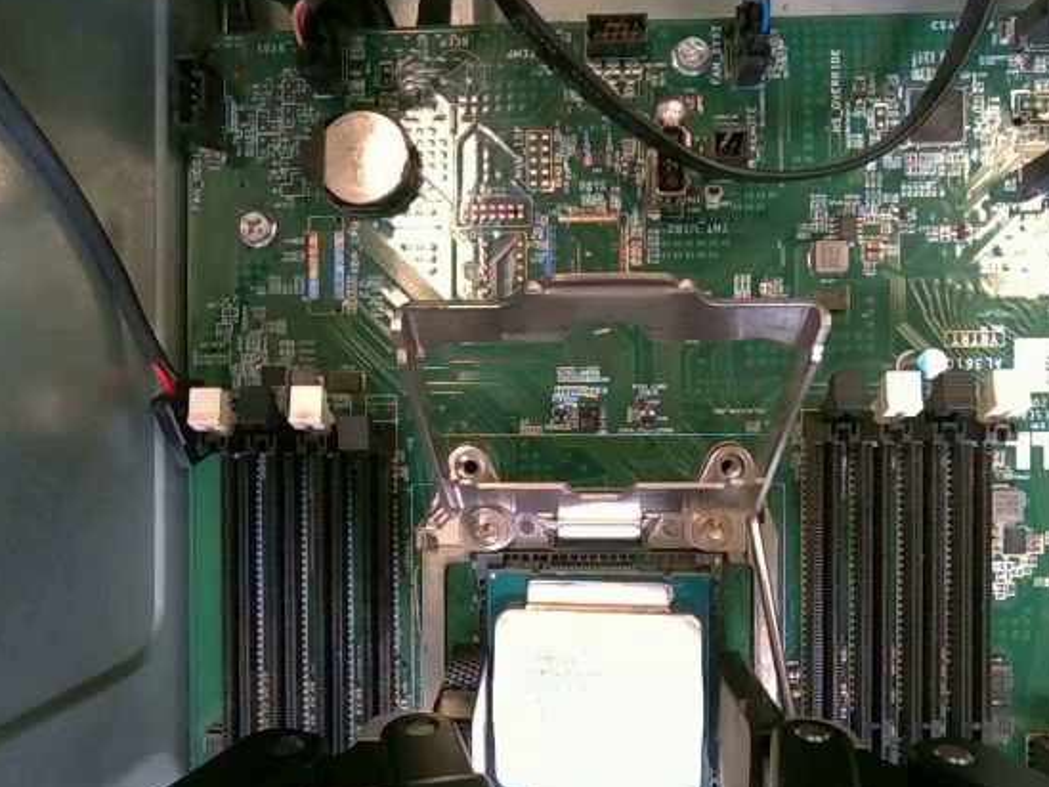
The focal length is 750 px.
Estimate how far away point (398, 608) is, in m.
0.16
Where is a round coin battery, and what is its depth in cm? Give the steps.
Position in the image: (365, 161)
Endpoints: (324, 122), (408, 205)
Size in the image = √((408 - 324)² + (205 - 122)²) = 118 px
Actual size ≈ 2.5 cm
Distance = focal length × actual size / size in the image = 750 × 2.5 / 118 = 15.9 cm
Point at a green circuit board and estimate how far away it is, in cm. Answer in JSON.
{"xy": [503, 165], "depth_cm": 16.4}
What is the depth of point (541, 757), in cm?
15.4
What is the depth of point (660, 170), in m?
0.15
